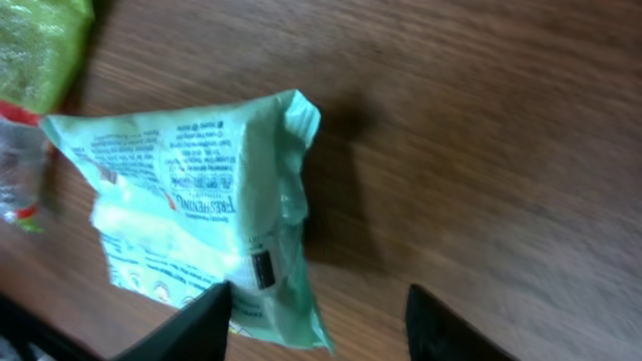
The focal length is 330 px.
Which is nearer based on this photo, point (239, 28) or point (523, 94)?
point (523, 94)

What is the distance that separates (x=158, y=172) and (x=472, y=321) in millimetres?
106

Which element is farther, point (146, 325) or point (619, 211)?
point (146, 325)

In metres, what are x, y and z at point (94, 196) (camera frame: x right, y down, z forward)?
(-0.116, 0.009, 0.168)

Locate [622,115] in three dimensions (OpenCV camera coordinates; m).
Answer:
(0.063, -0.013, 0.067)

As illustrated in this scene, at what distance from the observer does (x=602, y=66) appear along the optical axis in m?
0.07

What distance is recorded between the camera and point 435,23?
73 mm

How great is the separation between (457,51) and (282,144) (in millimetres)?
46

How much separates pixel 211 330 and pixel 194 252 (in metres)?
0.03

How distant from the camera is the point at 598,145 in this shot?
0.07m

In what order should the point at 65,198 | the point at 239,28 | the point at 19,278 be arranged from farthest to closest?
the point at 19,278 → the point at 65,198 → the point at 239,28

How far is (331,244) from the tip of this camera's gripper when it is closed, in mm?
24

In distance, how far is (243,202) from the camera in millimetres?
77

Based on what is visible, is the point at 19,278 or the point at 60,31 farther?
the point at 19,278

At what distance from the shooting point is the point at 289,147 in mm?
83

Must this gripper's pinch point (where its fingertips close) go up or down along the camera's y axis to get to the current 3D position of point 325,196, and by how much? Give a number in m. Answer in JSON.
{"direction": "up", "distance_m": 0.029}

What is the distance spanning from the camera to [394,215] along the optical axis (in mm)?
100

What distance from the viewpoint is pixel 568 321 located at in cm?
9.2

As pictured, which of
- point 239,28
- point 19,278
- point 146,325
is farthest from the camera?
point 19,278

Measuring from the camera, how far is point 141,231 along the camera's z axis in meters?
0.10

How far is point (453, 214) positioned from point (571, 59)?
0.147ft

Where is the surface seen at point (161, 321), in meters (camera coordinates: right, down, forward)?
(-0.100, 0.090, 0.205)

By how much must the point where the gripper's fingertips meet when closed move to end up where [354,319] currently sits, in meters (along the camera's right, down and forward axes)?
(0.015, 0.021, 0.034)

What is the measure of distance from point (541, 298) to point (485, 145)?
0.05 meters

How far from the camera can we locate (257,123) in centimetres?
7.3

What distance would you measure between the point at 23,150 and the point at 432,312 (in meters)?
0.18

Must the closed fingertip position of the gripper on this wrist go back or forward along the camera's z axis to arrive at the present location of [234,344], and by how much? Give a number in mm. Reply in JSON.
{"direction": "forward", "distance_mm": 84}
